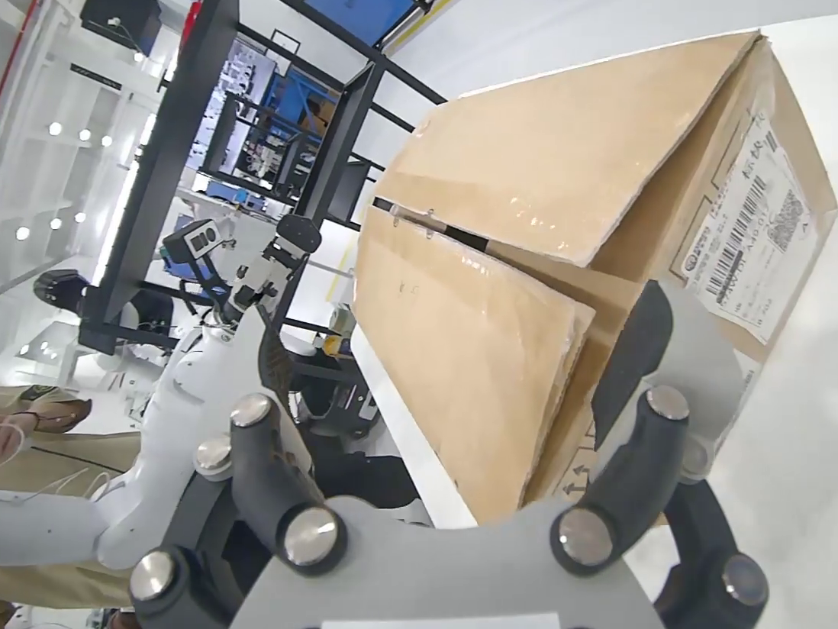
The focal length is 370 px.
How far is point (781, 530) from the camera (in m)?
0.195
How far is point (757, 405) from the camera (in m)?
0.222
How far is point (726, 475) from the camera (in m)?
0.225
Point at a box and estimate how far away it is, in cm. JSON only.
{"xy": [539, 200], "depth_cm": 18.3}
